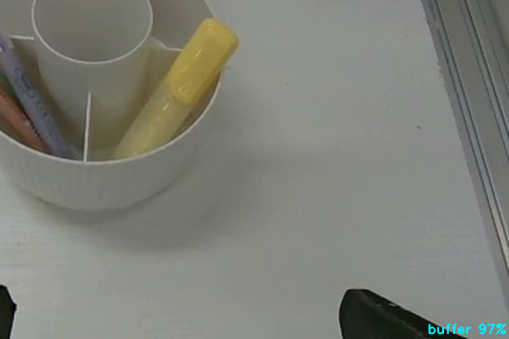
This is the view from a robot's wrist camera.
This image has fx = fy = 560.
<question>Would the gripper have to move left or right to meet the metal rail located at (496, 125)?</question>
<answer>right</answer>
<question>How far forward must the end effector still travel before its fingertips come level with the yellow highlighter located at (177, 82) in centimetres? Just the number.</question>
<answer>17.5</answer>
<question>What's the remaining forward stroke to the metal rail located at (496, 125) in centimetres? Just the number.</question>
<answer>28.4</answer>
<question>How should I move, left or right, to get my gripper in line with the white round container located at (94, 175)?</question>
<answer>left</answer>
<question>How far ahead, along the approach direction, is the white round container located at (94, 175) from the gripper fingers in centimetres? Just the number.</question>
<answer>12.7</answer>
